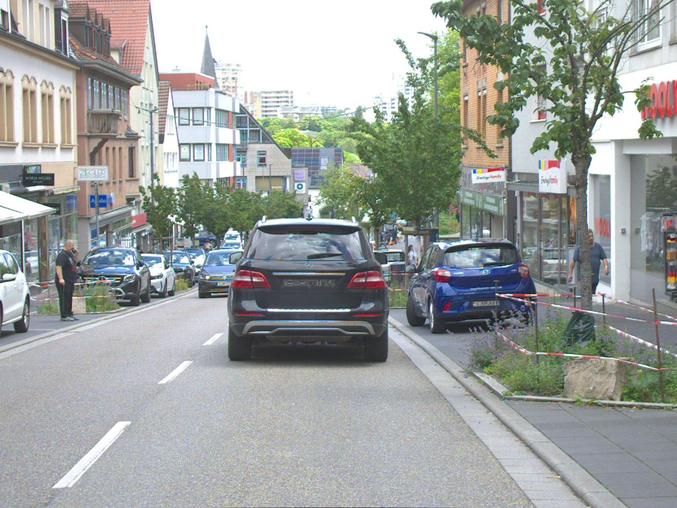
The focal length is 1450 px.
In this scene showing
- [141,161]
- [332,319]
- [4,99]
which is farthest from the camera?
[141,161]

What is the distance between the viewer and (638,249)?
1148 inches

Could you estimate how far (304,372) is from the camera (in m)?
16.0

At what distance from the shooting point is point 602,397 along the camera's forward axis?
12.5 meters

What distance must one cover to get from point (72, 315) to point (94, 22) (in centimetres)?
3700

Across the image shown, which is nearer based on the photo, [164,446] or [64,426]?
[164,446]

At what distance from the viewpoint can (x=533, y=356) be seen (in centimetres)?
1488

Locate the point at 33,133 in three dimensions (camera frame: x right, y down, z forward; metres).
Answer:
(-9.88, -3.85, 46.81)

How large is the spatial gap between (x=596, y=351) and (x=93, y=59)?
4885 cm

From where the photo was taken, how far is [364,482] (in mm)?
8874

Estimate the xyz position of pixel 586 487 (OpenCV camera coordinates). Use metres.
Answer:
(1.48, 1.38, 8.65)

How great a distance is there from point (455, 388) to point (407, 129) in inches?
888

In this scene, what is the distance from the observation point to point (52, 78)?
50.3 m

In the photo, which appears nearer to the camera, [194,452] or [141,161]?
[194,452]

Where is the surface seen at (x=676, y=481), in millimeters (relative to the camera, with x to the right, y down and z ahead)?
(2064, 1377, 8863)

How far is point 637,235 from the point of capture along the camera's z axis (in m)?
29.1

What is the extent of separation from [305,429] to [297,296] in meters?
5.20

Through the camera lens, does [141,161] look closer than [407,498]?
No

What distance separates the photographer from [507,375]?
15.1 metres

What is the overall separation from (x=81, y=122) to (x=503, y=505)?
5076 cm

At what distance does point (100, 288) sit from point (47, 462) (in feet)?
83.7

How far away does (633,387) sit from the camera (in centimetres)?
1246

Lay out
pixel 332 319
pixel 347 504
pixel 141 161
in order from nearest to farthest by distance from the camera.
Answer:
pixel 347 504, pixel 332 319, pixel 141 161
